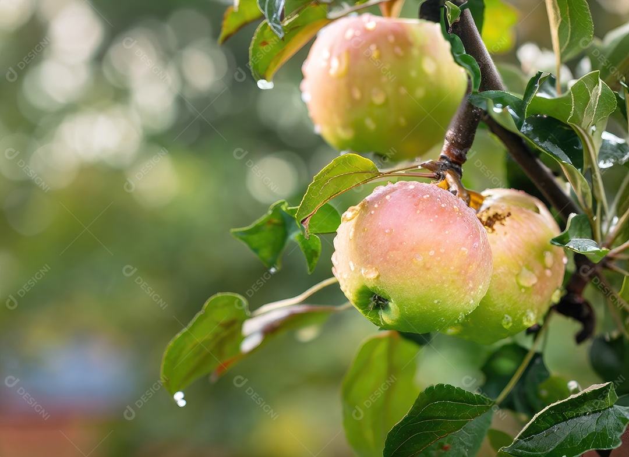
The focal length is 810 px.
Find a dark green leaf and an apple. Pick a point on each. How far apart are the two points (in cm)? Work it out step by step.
Dark green leaf: at (204, 341), depth ≈ 37.9 cm
Apple: at (382, 85), depth ≈ 35.0 cm
Difference across the image ≈ 14.0 cm
Depth difference = 37.9 - 35.0 = 2.9 cm
Distance = √(difference across the image² + depth difference²) = √(14.0² + 2.9²) = 14.3 cm
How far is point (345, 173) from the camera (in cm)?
28.6
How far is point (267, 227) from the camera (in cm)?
35.7
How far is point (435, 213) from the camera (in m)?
0.276
